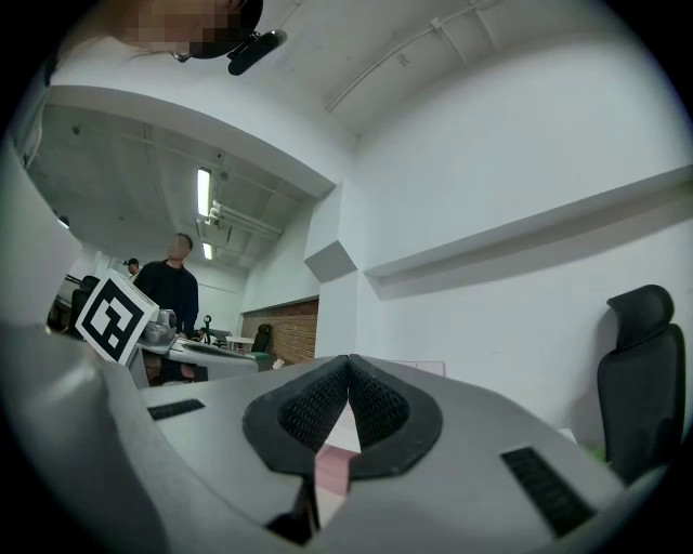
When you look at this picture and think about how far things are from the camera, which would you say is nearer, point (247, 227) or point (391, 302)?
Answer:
point (391, 302)
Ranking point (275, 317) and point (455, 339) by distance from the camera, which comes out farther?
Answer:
point (275, 317)
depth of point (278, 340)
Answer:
2.08 metres
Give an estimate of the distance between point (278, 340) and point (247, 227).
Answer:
2.08 metres
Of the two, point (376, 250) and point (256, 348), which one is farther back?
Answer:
point (256, 348)
